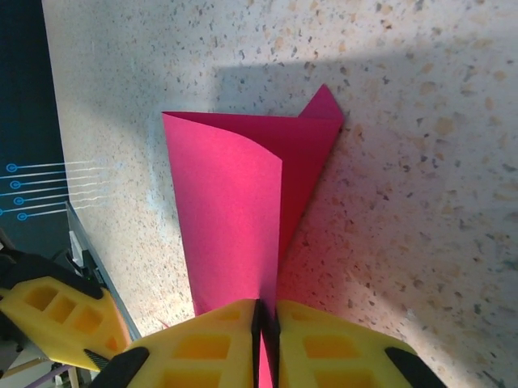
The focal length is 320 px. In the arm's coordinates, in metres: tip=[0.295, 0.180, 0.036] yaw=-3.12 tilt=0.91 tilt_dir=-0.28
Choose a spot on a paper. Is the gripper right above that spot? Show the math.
Paper: pixel (245, 171)
Spot straight below the gripper: (333, 282)
Offset right in the image ≈ -0.011 m
Offset up in the image ≈ 0.040 m
Image right, in the arm's axes = (cos(yaw), sin(yaw)) = (cos(-3.12), sin(-3.12)) = (-1.000, -0.022)
Image up, in the arm's axes = (-sin(yaw), cos(yaw)) = (0.022, -1.000)
Move = offset right * image right + offset up * image up = -0.011 * (-1.000, -0.022) + 0.040 * (0.022, -1.000) = (0.012, -0.040) m
Target = tip + move = (0.295, 0.180) + (0.012, -0.040) = (0.307, 0.140) m
Length of the move = sqrt(0.012^2 + (-0.040)^2) = 0.042 m
Lined up (within 0.02 m)? 0.042 >= 0.02, so no
